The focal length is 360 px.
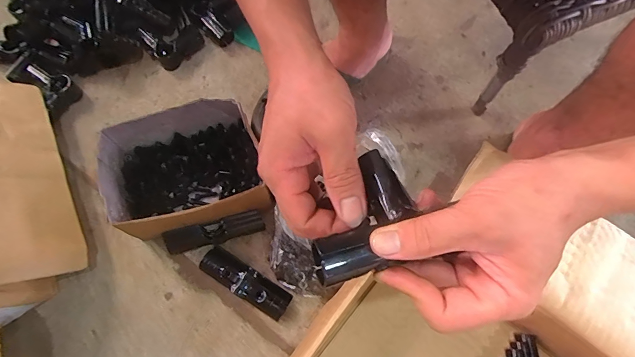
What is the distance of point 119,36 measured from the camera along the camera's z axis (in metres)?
0.605

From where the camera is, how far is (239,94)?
0.593 m

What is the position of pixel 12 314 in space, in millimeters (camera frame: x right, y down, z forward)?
(-400, 179, 474)

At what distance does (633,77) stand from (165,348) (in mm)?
574

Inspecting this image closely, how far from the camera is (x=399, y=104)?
23.45 inches

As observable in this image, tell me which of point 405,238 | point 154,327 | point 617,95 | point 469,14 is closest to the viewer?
point 405,238

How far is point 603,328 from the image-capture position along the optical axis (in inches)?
13.73

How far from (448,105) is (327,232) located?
0.421m

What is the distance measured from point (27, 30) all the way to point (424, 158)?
0.694 meters

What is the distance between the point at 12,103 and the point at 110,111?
0.130 m

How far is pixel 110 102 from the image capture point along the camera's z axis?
0.607 meters

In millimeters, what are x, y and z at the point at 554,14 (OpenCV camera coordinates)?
(257, -179, 394)

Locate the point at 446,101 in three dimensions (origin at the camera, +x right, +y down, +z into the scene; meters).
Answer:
(0.212, -0.126, 0.593)

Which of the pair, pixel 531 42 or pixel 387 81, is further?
pixel 387 81

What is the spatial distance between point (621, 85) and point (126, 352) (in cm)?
62.1

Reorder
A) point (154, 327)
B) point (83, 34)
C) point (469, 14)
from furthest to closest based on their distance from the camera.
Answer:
1. point (469, 14)
2. point (83, 34)
3. point (154, 327)

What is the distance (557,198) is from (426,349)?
33.6 centimetres

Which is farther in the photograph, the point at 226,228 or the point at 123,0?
the point at 123,0

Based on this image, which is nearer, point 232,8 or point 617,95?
point 617,95

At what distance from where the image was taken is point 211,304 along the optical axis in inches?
19.38

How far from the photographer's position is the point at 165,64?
23.98 inches

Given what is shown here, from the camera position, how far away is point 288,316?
1.596 feet

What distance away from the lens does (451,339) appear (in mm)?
469
